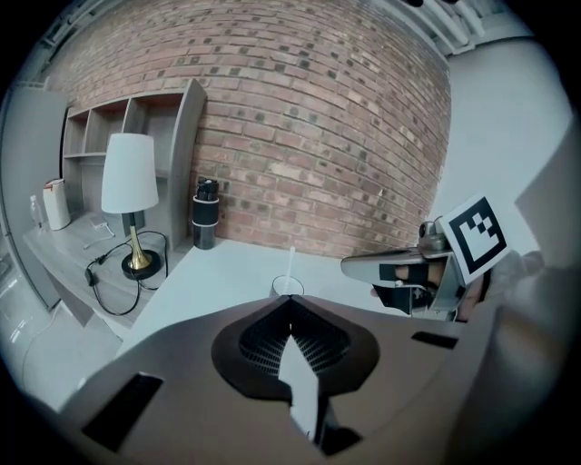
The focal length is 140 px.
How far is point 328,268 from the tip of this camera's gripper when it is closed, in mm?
528

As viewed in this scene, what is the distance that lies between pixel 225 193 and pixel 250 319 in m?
0.53

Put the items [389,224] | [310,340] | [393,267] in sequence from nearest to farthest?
1. [310,340]
2. [393,267]
3. [389,224]

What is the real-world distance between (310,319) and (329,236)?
595mm

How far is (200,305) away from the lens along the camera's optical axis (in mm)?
273

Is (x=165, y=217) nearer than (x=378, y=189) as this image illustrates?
Yes

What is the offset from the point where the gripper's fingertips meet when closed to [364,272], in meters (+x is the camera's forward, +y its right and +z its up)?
(0.042, 0.083, 0.004)

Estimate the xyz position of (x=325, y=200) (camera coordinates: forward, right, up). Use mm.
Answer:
(566, 151, 132)

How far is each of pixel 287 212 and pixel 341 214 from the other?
0.827 ft

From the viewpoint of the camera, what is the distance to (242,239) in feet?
1.91

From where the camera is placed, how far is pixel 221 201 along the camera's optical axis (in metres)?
0.51

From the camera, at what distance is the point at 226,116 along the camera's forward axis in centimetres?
38.1

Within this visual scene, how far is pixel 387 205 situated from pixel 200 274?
2.809ft

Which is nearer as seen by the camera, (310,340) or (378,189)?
(310,340)

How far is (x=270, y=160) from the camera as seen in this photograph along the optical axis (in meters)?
0.47

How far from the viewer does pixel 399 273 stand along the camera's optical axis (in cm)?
12.1

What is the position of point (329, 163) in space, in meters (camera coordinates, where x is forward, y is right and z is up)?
(0.506, 0.160, 0.270)

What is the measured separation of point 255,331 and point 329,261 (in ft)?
2.11

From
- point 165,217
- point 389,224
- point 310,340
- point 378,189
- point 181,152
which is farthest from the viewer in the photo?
point 389,224

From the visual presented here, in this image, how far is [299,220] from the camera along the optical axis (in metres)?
0.59

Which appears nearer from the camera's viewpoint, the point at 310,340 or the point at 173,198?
the point at 310,340

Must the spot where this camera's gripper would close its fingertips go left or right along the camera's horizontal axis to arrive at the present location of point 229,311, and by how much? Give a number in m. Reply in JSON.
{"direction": "left", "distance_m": 0.043}

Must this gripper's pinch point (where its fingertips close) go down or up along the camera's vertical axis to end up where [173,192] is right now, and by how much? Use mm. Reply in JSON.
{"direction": "up", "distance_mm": 178}

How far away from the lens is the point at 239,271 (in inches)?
16.84

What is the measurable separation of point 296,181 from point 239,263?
376mm

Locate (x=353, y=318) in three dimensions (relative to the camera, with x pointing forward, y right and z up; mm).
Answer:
(61, 33, -46)

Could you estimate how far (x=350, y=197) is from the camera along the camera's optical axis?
0.58m
